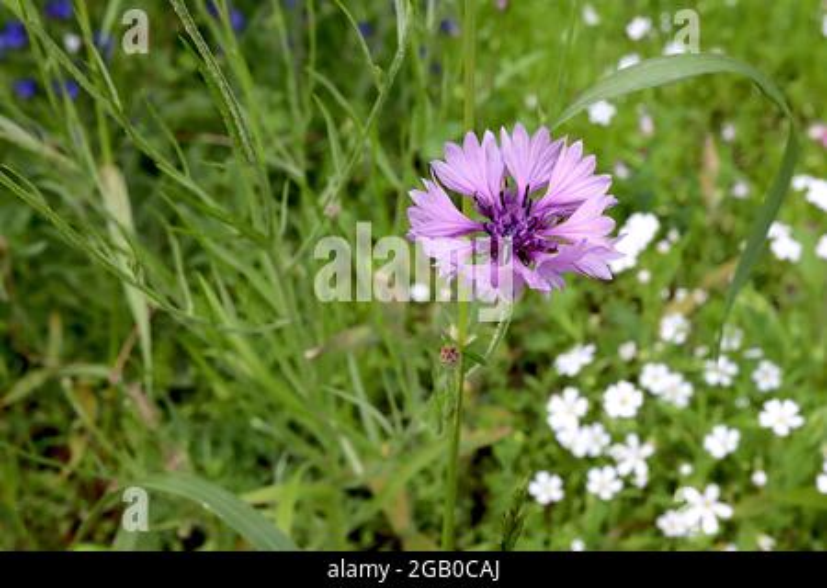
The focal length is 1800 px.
From the lens, the purple florets at <515, 214> is about 38 centimetres away.
The physical width of the purple florets at <515, 214> comes out to 4 centimetres.
